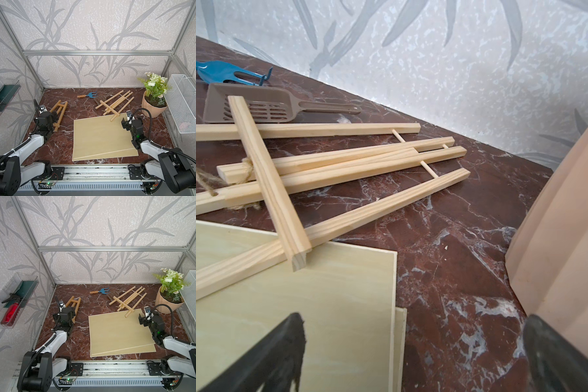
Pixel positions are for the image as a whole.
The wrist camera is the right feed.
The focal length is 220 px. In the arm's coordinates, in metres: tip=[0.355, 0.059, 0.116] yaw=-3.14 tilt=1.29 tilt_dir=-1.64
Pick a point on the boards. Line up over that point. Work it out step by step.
Boards: at (207, 321)
Where the gripper would land: (379, 372)
Offset right in the image ≈ -0.120 m
Offset up in the image ≈ 0.018 m
Image right, in the arm's axes = (cos(yaw), sin(yaw)) = (cos(-3.14), sin(-3.14)) = (-1.000, -0.002)
Image up, in the arm's axes = (-sin(yaw), cos(yaw)) = (0.002, -1.000)
Move = offset right × image right + offset up × image up = -0.120 × (-1.000, -0.002) + 0.018 × (0.002, -1.000) = (0.120, -0.018) m
Target = tip + move = (0.355, 0.059) + (0.120, -0.018) = (0.475, 0.041) m
Distance to move = √(0.120² + (-0.018)²) = 0.121 m
Lined up already (within 0.02 m)? 0.121 ≥ 0.02, so no
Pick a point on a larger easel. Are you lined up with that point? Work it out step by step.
Larger easel: at (343, 169)
Where the gripper would land: (379, 372)
Offset right in the image ≈ -0.068 m
Offset up in the image ≈ 0.181 m
Image right, in the arm's axes = (cos(yaw), sin(yaw)) = (cos(-3.14), sin(-3.14)) = (-1.000, -0.002)
Image up, in the arm's axes = (-sin(yaw), cos(yaw)) = (0.002, -1.000)
Move = offset right × image right + offset up × image up = -0.068 × (-1.000, -0.002) + 0.181 × (0.002, -1.000) = (0.068, -0.181) m
Target = tip + move = (0.355, 0.059) + (0.068, -0.181) = (0.423, -0.122) m
Distance to move = √(0.068² + (-0.181)²) = 0.193 m
Lined up (within 0.02 m)? 0.193 ≥ 0.02, so no
